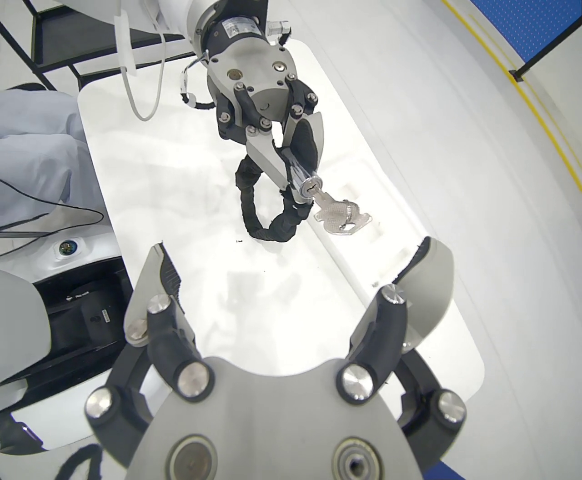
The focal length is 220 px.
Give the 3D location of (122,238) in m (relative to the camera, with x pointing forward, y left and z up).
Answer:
(0.402, 0.307, -0.022)

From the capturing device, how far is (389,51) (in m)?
1.59

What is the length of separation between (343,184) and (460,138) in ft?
5.23

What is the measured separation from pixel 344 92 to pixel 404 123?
45.2 cm

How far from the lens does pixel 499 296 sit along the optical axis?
119.7cm

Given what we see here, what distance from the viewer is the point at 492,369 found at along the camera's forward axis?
1.07 m

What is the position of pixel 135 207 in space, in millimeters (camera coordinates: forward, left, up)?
(419, 293, 38)

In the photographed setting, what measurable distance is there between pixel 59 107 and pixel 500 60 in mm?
3334

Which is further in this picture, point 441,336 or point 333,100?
point 333,100

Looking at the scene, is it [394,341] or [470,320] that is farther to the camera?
[470,320]

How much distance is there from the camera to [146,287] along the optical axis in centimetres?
9.2

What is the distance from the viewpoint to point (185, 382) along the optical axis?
5.6 cm

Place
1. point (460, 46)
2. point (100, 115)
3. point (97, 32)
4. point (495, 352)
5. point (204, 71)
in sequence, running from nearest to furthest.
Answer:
point (100, 115)
point (204, 71)
point (97, 32)
point (495, 352)
point (460, 46)

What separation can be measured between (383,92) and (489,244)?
47.76 inches

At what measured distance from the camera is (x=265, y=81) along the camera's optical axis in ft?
0.58

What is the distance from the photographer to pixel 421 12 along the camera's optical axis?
73.20 inches

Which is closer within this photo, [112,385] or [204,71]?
[112,385]

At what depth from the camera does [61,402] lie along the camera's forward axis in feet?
1.63

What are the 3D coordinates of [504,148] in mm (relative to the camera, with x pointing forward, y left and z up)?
(1542, -1704, 605)

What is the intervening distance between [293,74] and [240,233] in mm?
315

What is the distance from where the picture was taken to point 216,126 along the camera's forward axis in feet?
1.61

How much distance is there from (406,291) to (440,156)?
1.72 meters

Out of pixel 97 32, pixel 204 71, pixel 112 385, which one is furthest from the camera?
pixel 97 32
